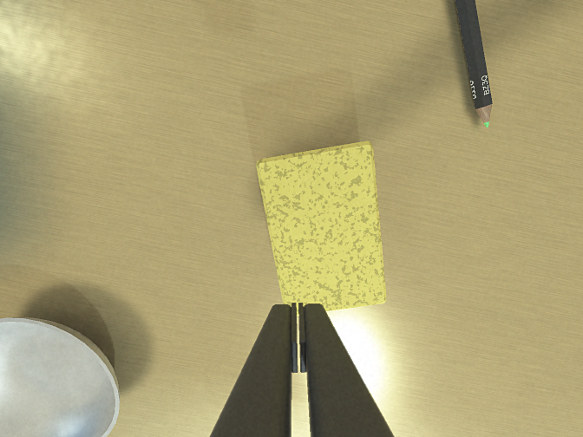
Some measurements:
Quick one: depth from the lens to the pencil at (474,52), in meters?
0.162 m
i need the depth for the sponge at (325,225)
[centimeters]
16.2 cm
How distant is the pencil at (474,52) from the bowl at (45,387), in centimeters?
39.8 cm
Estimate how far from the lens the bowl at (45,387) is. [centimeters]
23.1 cm
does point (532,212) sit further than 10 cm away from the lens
yes
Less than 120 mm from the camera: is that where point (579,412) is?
no
